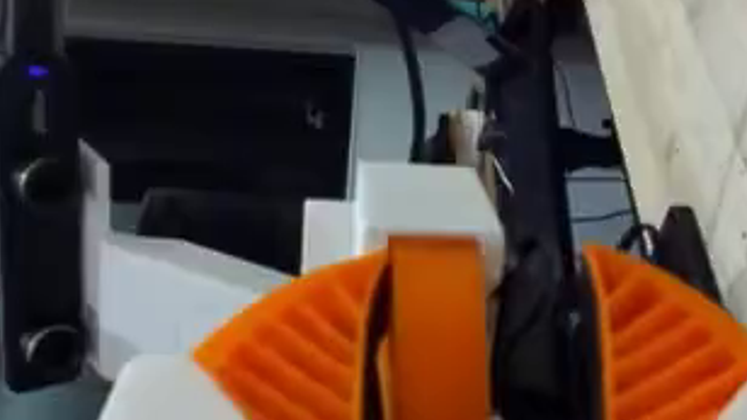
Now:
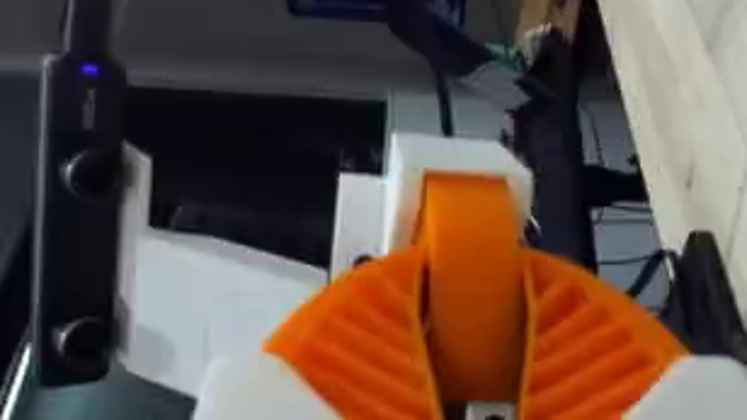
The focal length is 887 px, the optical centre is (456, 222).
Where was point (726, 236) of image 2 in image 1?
[707, 213]
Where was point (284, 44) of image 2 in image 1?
out of view
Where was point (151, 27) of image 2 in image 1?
out of view
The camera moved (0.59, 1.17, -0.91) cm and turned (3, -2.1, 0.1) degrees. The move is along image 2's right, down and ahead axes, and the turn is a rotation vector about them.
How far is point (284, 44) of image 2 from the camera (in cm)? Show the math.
In image 1: out of view, so can't triangulate
Depth ≈ 332.0 cm
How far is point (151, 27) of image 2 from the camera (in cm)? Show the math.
In image 1: out of view, so can't triangulate
Depth ≈ 322.4 cm
